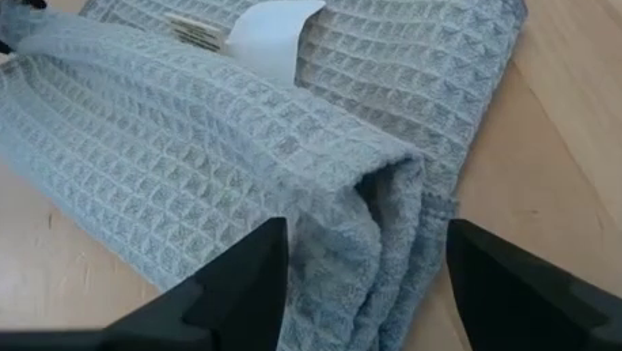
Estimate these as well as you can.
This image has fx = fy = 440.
How far is the spot at pixel (538, 289) from where the picture was taken?
(a) 72 mm
(b) 138 mm
a
Relative to the camera, is the spot at pixel (79, 89) farther off than the spot at pixel (212, 215)?
(a) No
(b) Yes
b
Work out how far the spot at pixel (239, 338) is from the camera's viewpoint.
(a) 68 mm
(b) 20 mm
(c) 37 mm
a
From the camera, how far is the spot at pixel (249, 127)?
(a) 127 mm
(b) 80 mm
(c) 201 mm
a
